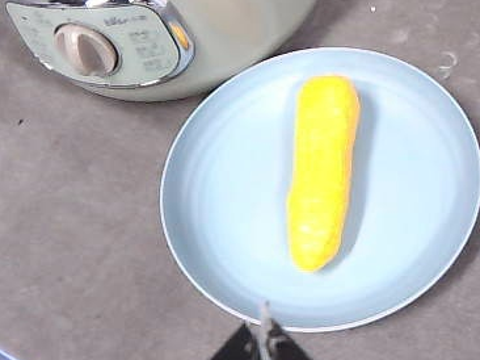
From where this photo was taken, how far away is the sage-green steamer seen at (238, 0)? 37.0 centimeters
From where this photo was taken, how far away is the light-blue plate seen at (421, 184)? 37.2 centimeters
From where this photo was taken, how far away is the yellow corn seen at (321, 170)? 35.5 centimeters
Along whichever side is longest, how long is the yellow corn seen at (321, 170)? 12.8 centimeters
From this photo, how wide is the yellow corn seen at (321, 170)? 3.5 centimeters
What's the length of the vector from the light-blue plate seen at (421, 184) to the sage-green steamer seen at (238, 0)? 16.3 centimeters
